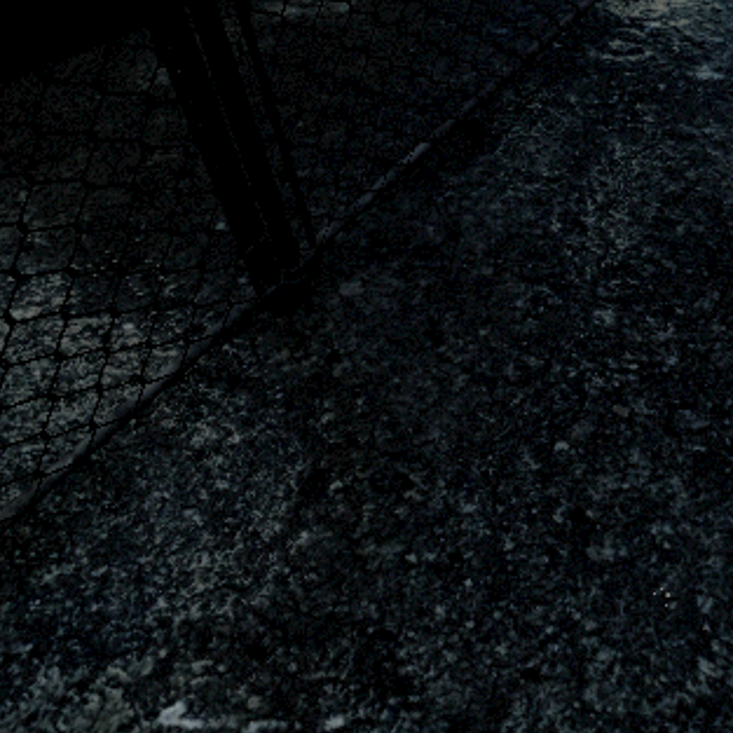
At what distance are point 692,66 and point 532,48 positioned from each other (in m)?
0.61

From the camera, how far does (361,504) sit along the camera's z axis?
5.58ft

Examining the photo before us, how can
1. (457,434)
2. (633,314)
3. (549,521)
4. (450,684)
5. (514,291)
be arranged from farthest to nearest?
(514,291), (633,314), (457,434), (549,521), (450,684)

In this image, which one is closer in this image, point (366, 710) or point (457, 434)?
point (366, 710)

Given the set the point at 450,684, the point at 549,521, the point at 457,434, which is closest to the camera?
the point at 450,684

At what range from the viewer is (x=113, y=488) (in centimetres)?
186

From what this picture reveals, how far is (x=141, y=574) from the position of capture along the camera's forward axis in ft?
5.58

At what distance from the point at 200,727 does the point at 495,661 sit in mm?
554

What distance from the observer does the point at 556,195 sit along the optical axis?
7.45 feet

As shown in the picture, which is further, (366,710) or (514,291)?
(514,291)

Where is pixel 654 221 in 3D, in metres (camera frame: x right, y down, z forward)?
(0.87, -0.44, 2.12)

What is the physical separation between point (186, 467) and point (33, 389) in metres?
0.54

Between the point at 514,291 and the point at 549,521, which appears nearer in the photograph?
the point at 549,521

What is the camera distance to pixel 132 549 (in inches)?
68.8

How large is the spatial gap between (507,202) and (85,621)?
1.57m

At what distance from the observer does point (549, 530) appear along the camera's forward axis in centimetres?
157

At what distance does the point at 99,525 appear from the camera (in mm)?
1804

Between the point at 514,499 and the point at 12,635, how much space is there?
3.48 feet

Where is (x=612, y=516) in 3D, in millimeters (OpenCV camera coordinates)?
(531, 317, 1557)

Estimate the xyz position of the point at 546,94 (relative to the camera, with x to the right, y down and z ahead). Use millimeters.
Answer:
(675, -1007, 2651)

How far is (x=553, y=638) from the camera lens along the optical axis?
4.68ft

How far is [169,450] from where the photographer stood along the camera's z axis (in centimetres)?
190

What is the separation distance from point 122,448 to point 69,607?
0.39 m
